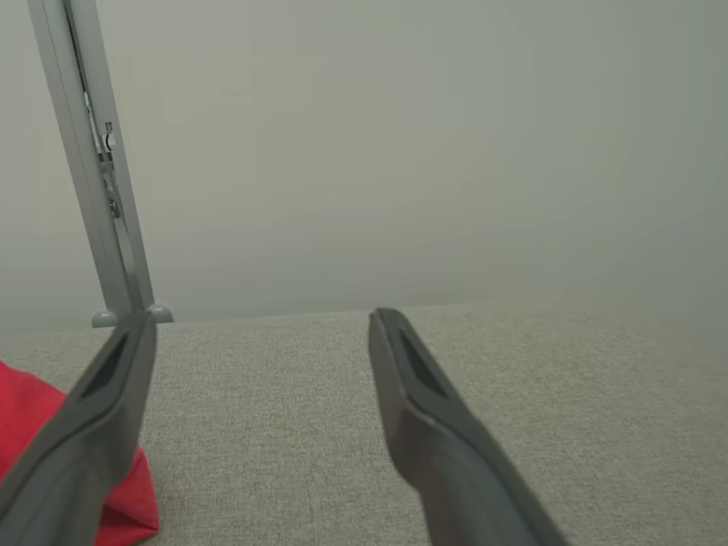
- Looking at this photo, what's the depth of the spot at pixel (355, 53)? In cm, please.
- It's 61.7 centimeters away.
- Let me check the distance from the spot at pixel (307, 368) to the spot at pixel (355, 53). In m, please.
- approx 0.405 meters
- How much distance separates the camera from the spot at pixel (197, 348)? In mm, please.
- It's about 392 millimeters away.
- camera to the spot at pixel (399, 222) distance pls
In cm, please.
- About 70.6 centimeters from the camera.
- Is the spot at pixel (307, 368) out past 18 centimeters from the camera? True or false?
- True.
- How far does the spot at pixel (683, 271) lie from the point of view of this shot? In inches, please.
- The spot at pixel (683, 271) sits about 30.5 inches away.
